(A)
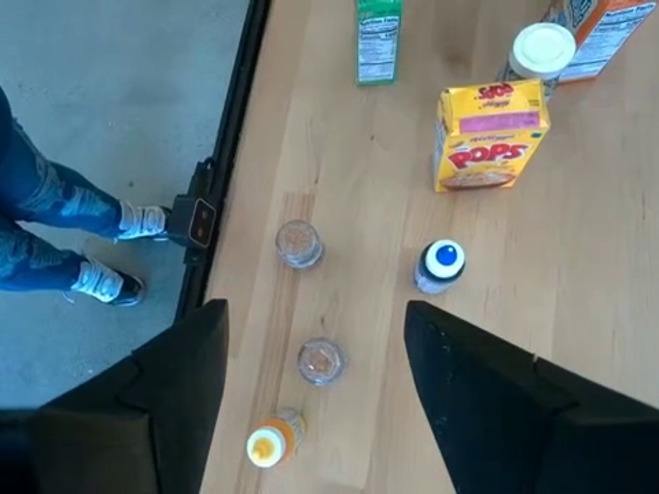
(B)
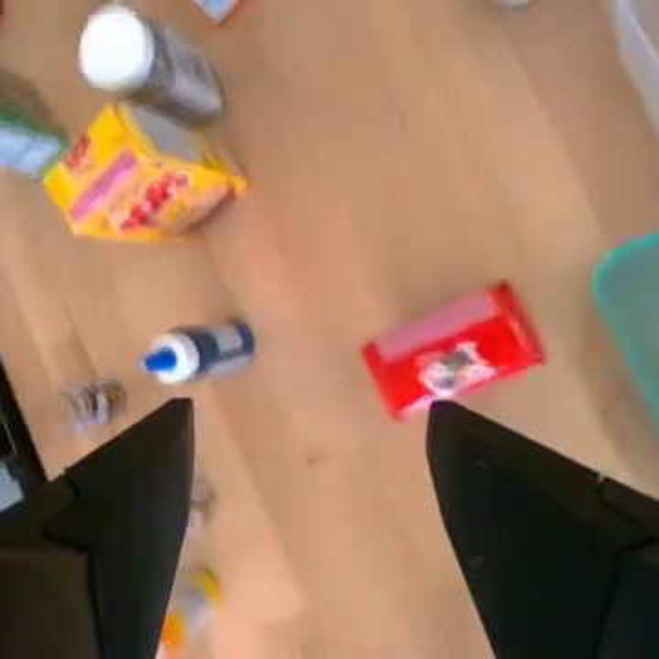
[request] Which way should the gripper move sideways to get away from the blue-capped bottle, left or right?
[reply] right
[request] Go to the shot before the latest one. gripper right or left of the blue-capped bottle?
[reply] left
